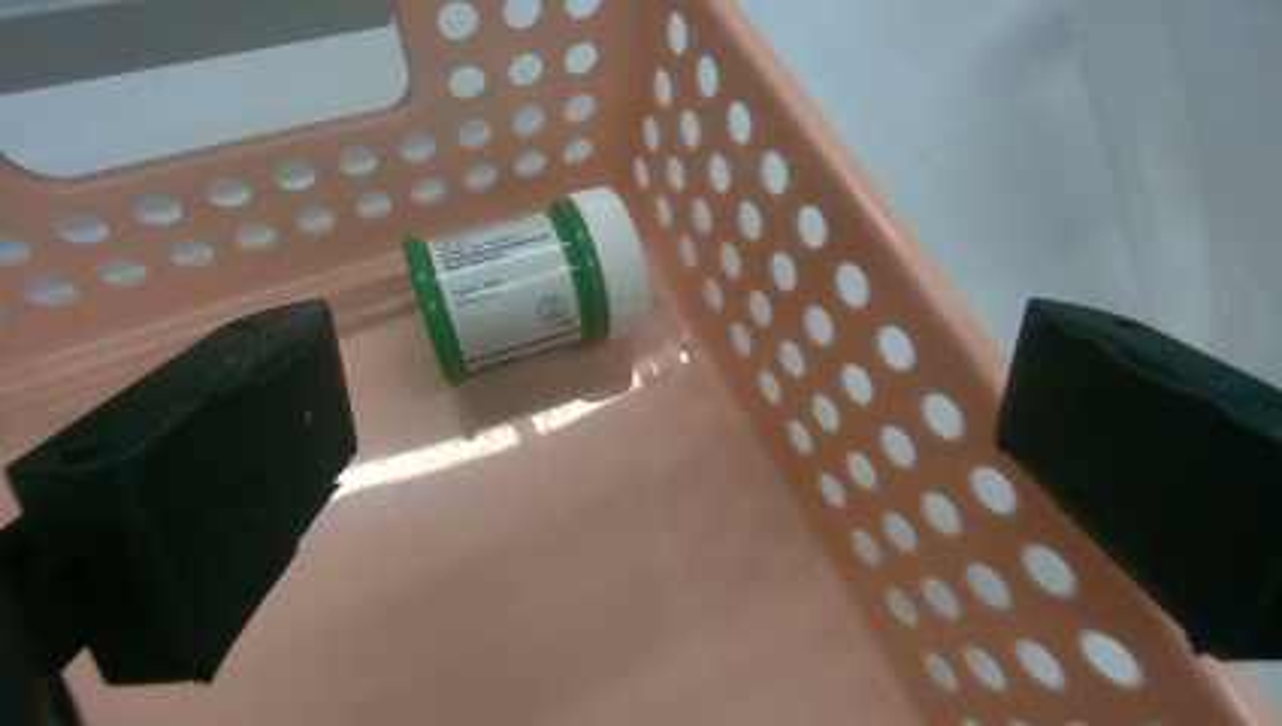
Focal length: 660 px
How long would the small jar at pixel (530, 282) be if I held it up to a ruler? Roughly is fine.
6 cm
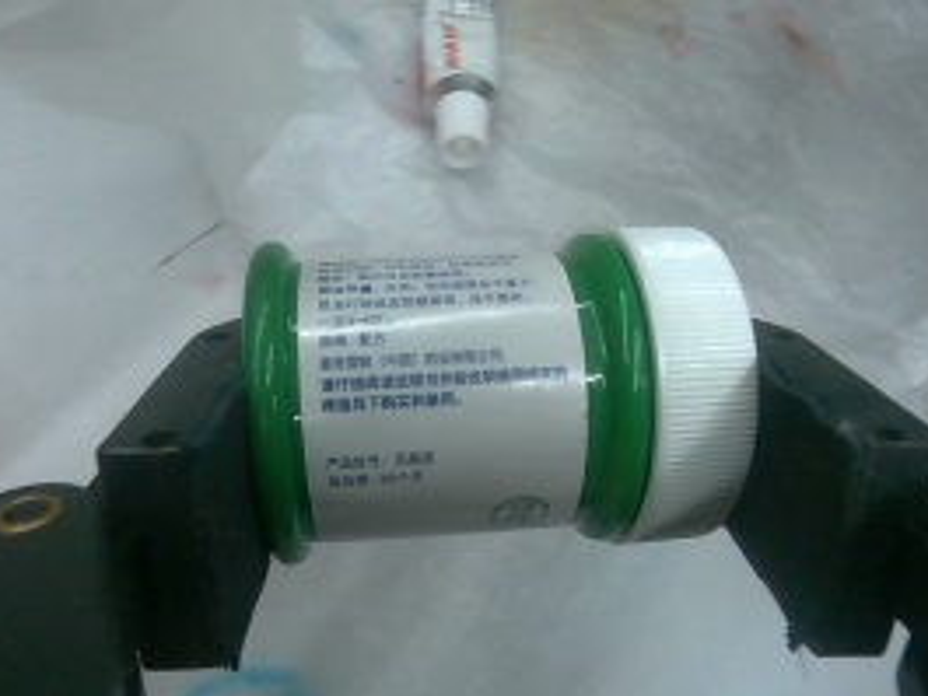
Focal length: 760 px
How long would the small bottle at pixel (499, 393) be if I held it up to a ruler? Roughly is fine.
5 cm
